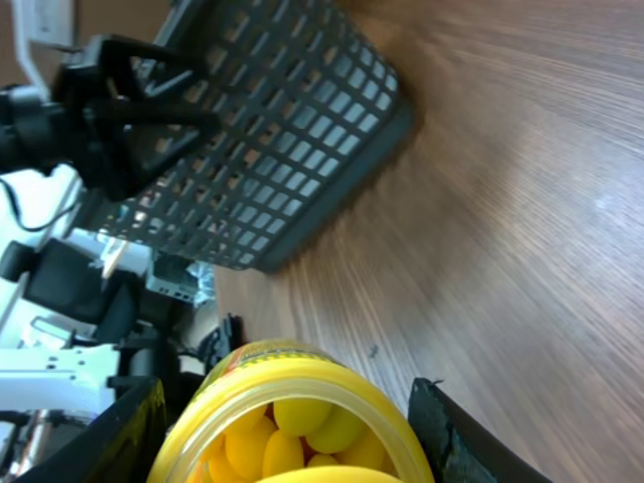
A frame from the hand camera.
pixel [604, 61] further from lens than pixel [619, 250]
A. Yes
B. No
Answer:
A
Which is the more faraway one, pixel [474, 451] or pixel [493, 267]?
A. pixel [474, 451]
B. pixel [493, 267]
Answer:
B
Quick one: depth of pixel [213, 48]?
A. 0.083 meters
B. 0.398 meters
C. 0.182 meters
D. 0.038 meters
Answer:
B
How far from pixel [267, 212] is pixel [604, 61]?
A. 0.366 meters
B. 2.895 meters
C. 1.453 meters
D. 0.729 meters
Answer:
A
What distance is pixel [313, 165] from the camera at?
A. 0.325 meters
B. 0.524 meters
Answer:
B
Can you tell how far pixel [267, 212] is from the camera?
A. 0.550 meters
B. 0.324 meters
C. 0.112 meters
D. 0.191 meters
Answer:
A
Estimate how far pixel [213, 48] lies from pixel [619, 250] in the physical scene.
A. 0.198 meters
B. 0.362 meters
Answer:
B
